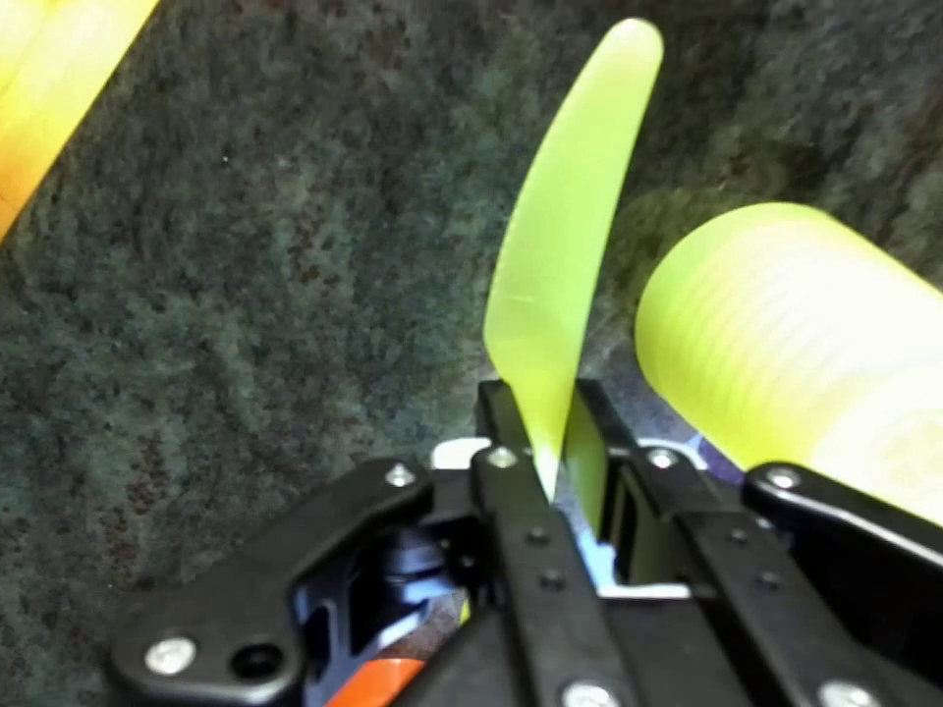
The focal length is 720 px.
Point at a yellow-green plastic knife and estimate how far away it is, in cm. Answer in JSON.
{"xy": [562, 226], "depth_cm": 15.2}
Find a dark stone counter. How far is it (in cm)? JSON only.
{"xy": [214, 294], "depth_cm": 22.8}
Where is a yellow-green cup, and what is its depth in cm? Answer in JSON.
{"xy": [822, 344], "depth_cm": 16.3}
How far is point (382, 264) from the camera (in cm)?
22.6
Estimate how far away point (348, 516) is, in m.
0.110
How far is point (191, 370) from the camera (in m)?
0.239
